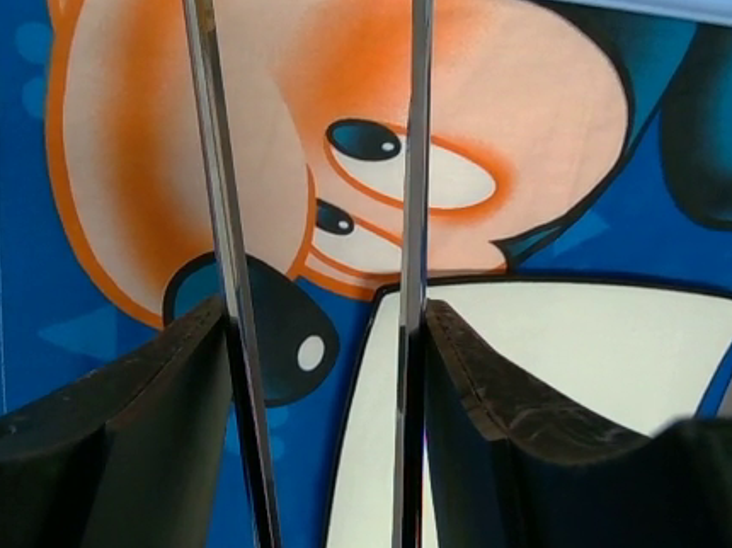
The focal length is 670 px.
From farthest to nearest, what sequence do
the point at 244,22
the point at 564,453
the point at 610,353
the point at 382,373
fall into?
the point at 610,353 > the point at 382,373 > the point at 244,22 > the point at 564,453

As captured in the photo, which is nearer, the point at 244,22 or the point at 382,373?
the point at 244,22

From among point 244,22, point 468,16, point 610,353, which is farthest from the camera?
point 610,353

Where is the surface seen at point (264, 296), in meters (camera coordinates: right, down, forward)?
(-0.046, 0.010, 0.303)

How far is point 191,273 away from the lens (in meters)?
0.289

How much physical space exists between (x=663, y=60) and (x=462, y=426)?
27.7cm

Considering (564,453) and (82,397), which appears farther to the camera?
(82,397)

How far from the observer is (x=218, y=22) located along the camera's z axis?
0.819ft

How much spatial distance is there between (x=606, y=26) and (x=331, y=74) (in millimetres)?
127

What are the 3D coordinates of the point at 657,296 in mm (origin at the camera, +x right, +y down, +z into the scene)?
(151, 12, 348)

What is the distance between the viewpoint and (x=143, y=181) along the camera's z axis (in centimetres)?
26.7

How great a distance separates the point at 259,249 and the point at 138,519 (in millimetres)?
213

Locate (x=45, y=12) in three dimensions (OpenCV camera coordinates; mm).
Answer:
(-116, -94, 233)

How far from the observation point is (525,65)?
11.48 inches

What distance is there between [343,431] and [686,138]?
8.82 inches

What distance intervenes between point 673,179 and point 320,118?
0.611ft

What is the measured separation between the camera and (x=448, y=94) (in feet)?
0.945

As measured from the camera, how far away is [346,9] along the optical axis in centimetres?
26.1

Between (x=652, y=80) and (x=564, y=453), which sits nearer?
(x=564, y=453)

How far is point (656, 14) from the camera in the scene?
0.296 metres

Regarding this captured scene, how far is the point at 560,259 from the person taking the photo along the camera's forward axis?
1.116 ft

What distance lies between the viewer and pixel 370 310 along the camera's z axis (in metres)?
0.304

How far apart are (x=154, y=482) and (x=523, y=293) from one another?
0.258m
